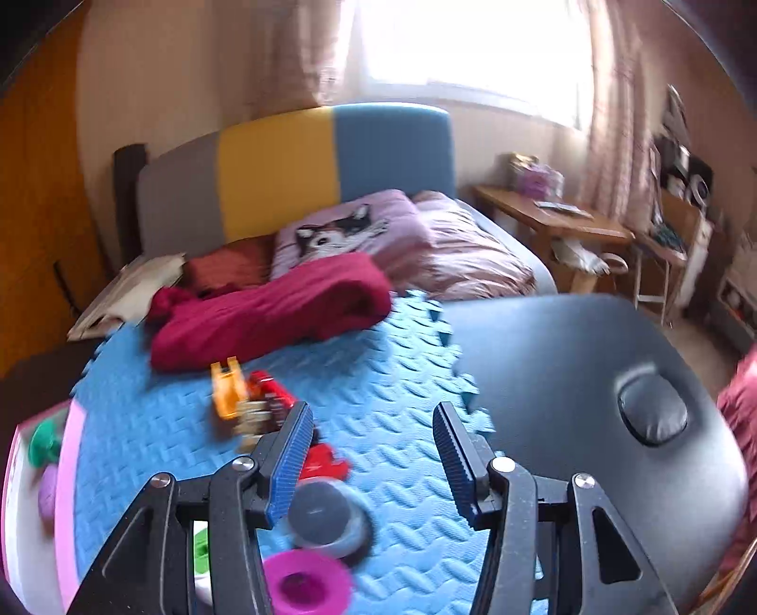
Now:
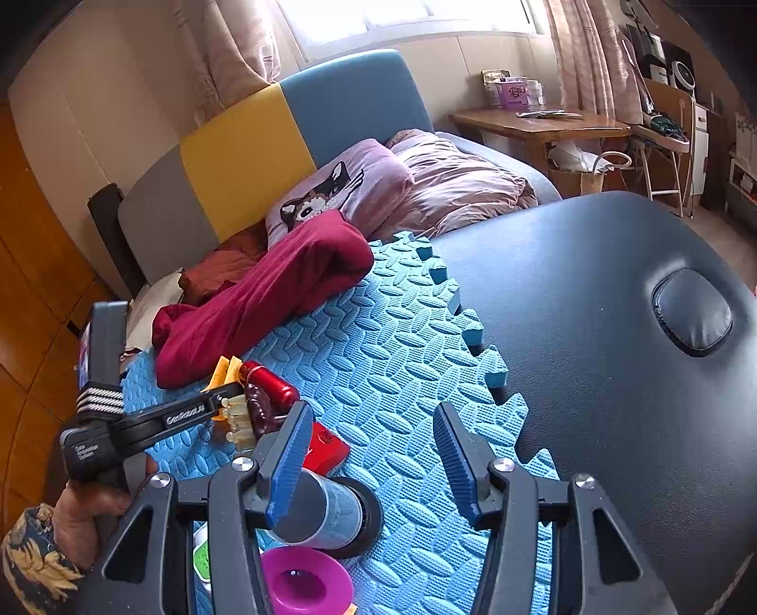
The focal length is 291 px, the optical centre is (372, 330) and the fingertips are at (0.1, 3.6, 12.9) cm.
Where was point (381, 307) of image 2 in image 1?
[389, 354]
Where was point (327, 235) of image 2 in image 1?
[363, 277]
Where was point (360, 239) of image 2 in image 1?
[387, 288]
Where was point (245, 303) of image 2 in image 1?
[265, 313]
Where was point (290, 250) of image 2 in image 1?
[321, 278]
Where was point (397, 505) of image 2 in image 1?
[389, 528]
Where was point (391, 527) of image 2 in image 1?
[382, 546]
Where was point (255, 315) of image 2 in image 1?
[273, 328]
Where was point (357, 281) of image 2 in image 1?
[371, 325]
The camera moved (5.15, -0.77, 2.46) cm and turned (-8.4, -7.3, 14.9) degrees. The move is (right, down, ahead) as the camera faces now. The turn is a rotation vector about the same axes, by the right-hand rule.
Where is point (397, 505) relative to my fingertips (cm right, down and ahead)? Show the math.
Match in image 1: (389, 528)
Lens distortion: too large to triangulate
Depth by eye ≈ 16.1 cm
Right of the camera ≈ 1.6 cm
Down from the camera ≈ 11.2 cm
Offset = (right, down, depth) - fingertips = (1.6, 11.2, 16.1) - (0.1, 3.6, 12.9) = (1.5, 7.6, 3.2) cm
Between the fingers? no
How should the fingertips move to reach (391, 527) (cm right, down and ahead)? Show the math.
Match in image 1: (382, 546)
Lens distortion: too large to triangulate
Depth by eye ≈ 15.2 cm
Right of the camera ≈ 1.2 cm
Down from the camera ≈ 12.4 cm
Offset = (right, down, depth) - fingertips = (1.2, 12.4, 15.2) - (0.1, 3.6, 12.9) = (1.1, 8.8, 2.3) cm
Between the fingers? no
